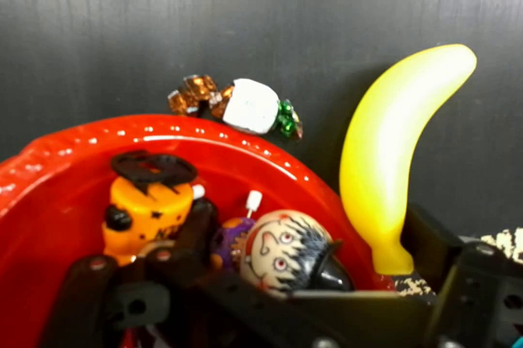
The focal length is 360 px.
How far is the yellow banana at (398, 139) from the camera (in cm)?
15.1
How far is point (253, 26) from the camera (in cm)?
15.6
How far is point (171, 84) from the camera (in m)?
0.16
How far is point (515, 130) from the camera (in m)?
0.18
